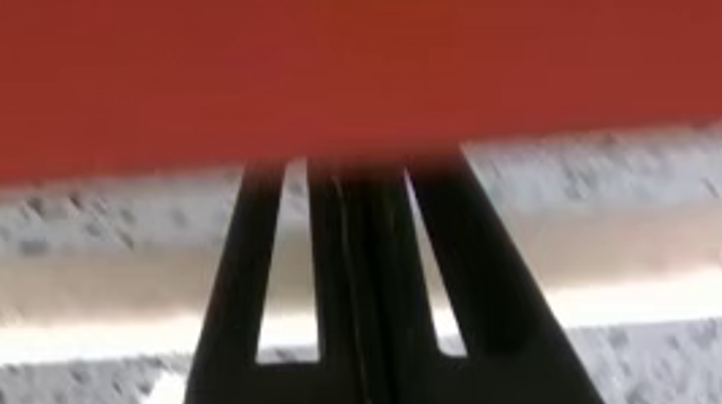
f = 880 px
<question>How far off is the surface at x=153, y=315 from the surface at x=601, y=337? (in centimetres) Roughly is fine. Don't use digits.</question>
<answer>Nine centimetres.</answer>
<question>How far does the surface at x=44, y=58 lie from the point of view of this shot? (in centimetres) Roughly is fine. Don't use digits.</question>
<answer>Seven centimetres.</answer>
<question>I want to know how far the surface at x=44, y=58 is from the surface at x=511, y=313. (in centimetres) Roughly is fine. Don't use digits.</question>
<answer>Five centimetres.</answer>
<question>Estimate the distance from the camera to the surface at x=628, y=104. (in centimetres) Roughly is fine. Don't use digits.</question>
<answer>Six centimetres.</answer>
<question>For this image, determine the depth of the surface at x=153, y=315. (in centimetres) Roughly is fine. Don't use digits.</question>
<answer>Twelve centimetres.</answer>
<question>What's the camera's distance to the surface at x=356, y=378? (in centimetres) Roughly is fine. Don't use digits.</question>
<answer>Eight centimetres.</answer>
<question>Calculate the distance from the surface at x=628, y=104 to the surface at x=356, y=378. (in centimetres) Roughly is fine. Don't use digits.</question>
<answer>Four centimetres.</answer>
<question>What distance is the surface at x=511, y=313 from the camera at? (in centimetres) Roughly is fine. Don't use digits.</question>
<answer>Nine centimetres.</answer>
